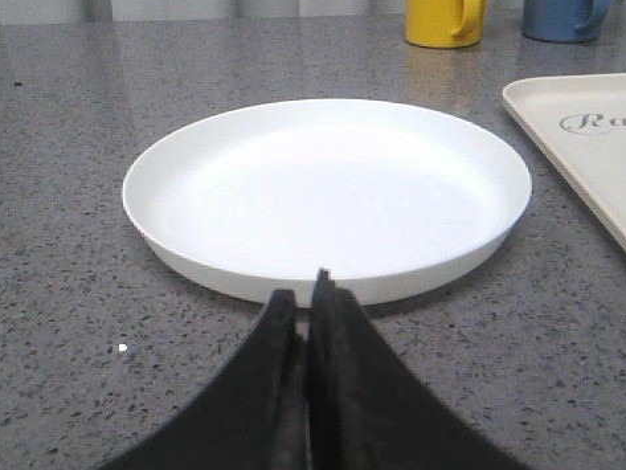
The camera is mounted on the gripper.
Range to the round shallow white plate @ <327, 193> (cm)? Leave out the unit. 31.9
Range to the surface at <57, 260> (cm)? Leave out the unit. 27.8
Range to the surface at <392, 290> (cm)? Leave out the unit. 23.3
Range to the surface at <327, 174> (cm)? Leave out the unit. 33.9
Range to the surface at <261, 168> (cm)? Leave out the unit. 34.7
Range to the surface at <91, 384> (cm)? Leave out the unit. 21.2
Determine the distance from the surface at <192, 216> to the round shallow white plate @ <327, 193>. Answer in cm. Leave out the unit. 6.6
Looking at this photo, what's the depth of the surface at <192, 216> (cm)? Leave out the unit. 30.3
